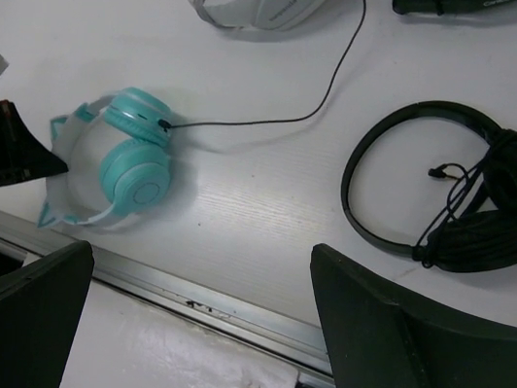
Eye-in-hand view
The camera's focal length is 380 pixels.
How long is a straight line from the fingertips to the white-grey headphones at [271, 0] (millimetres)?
347
